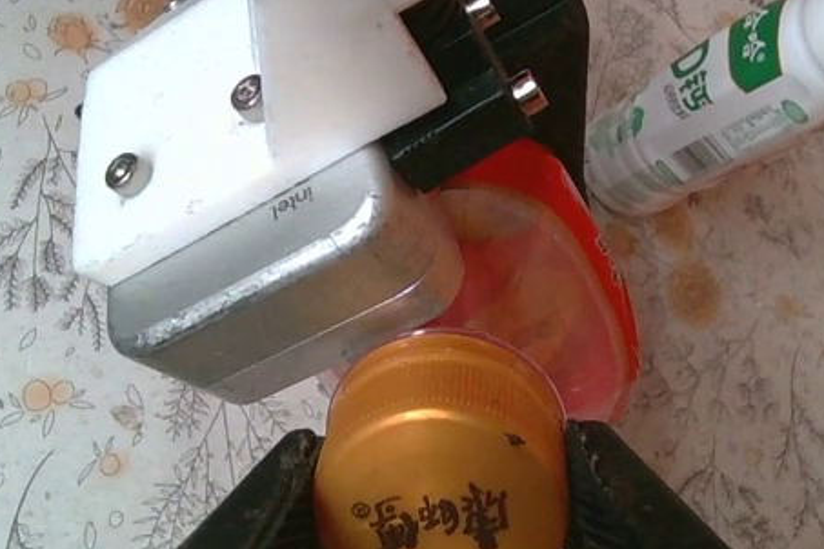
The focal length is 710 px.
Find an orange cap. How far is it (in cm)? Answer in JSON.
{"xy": [441, 508], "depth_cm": 7.8}
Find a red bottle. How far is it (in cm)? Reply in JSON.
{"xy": [572, 280], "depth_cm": 11.4}
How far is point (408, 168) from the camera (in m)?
0.083
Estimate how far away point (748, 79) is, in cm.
28.5
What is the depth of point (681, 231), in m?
0.420
